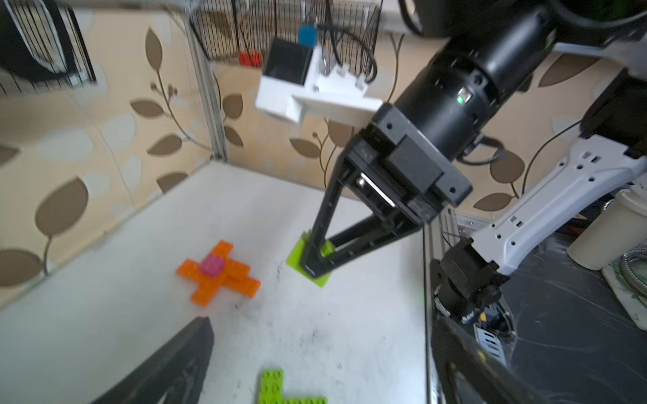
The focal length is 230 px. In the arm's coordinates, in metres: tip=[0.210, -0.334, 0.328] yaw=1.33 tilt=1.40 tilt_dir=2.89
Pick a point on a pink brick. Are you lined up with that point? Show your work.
Pink brick: pixel (212, 265)
Spot straight below the gripper: below the picture
Offset right in the picture ~ -0.189 m
Offset up in the picture ~ 0.232 m
Picture right, in the arm's axes = (cos(yaw), sin(yaw)) = (cos(1.33), sin(1.33)) = (0.238, 0.971)
Picture up, in the arm's axes = (-sin(yaw), cos(yaw)) = (-0.971, 0.238)
Move = offset right * picture right + offset up * picture up = -0.189 * (0.238, 0.971) + 0.232 * (-0.971, 0.238) = (-0.270, -0.128) m
Goal = tip + move = (0.210, -0.334) + (-0.270, -0.128) = (-0.060, -0.462) m
Distance to move = sqrt((-0.270)**2 + (-0.128)**2) = 0.299 m
Lined up (within 0.02 m)? 0.299 >= 0.02, so no
